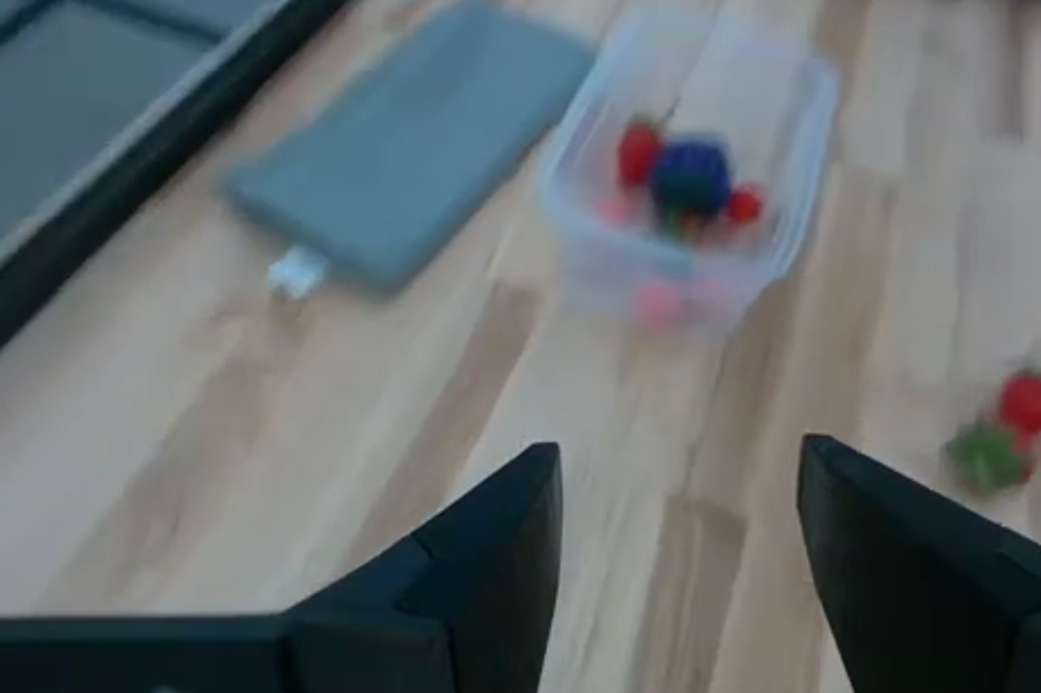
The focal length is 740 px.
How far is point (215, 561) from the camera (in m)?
0.303
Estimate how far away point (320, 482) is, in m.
0.327
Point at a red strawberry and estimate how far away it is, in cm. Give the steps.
Pixel: (638, 149)
Opposite edges: (640, 121), (640, 185)
Size in pixels = 185 - 121 = 64 px
Physical size ≈ 3.7 cm
Distance = focal length × physical size / size in pixels = 740 × 3.7 / 64 = 42.8 cm
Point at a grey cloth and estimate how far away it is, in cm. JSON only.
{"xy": [376, 178], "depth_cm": 41.2}
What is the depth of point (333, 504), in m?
0.322
